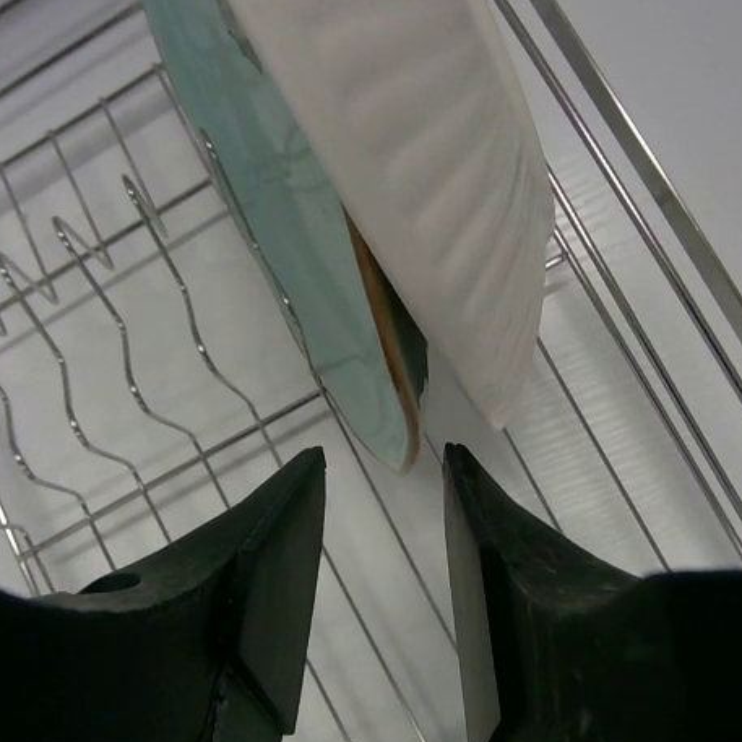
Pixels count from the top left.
(1) Are the gripper fingertips closer than 0.1 m to the round white plate @ (396,80)? Answer in JSON.
Solution: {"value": true}
